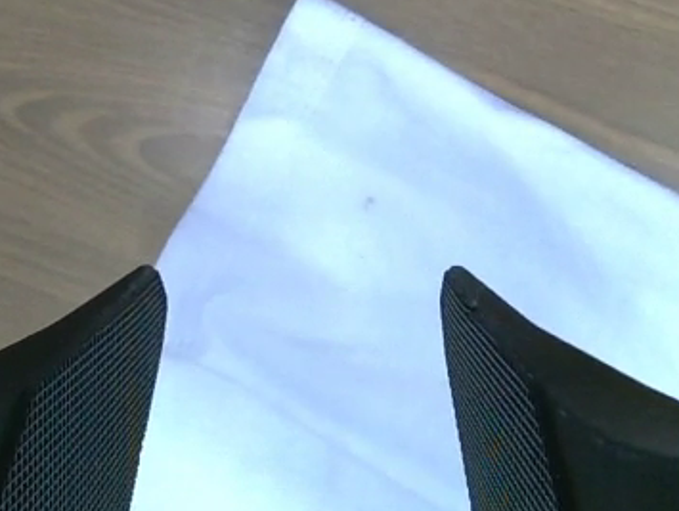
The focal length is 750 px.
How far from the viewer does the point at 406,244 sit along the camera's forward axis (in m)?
0.245

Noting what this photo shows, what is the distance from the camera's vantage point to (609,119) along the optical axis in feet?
0.794

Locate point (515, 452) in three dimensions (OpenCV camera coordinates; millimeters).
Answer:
(22, 25, 96)

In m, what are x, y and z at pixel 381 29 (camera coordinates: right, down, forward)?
(0.014, -0.075, 0.242)

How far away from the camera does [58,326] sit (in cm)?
11.3

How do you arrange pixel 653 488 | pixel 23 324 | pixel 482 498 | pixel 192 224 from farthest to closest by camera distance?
pixel 23 324 → pixel 192 224 → pixel 482 498 → pixel 653 488

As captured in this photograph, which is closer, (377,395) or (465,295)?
(465,295)

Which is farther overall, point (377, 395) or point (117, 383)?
point (377, 395)

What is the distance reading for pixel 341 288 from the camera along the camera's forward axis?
24.6cm

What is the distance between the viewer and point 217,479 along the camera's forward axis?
259 mm

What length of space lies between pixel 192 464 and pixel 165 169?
100 millimetres

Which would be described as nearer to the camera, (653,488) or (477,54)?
(653,488)

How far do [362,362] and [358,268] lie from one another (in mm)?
31

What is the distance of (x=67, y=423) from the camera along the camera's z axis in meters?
0.100

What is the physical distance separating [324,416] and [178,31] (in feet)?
0.450

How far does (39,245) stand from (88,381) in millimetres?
164

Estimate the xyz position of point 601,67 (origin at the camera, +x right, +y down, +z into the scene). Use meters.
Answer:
(0.086, -0.061, 0.241)

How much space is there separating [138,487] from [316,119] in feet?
0.454

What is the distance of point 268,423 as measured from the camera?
0.256 m

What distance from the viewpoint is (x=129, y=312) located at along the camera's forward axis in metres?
0.128

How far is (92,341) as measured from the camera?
110mm

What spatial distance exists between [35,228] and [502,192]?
0.158m

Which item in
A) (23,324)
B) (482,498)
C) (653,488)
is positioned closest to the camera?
(653,488)
